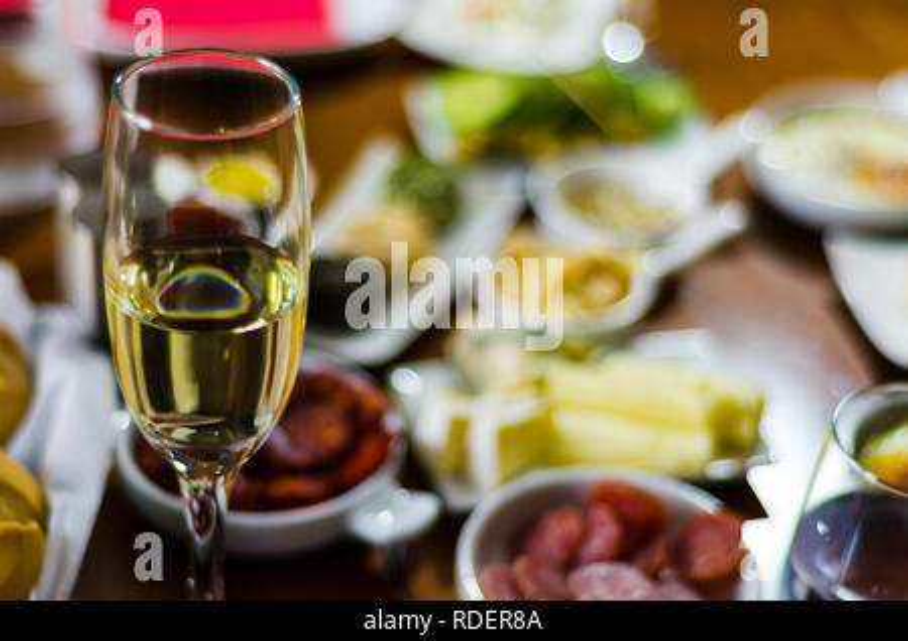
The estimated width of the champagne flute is 73 mm.
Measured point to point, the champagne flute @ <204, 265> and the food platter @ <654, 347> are 337 mm apart.
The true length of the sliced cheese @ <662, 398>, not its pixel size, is 104 mm.
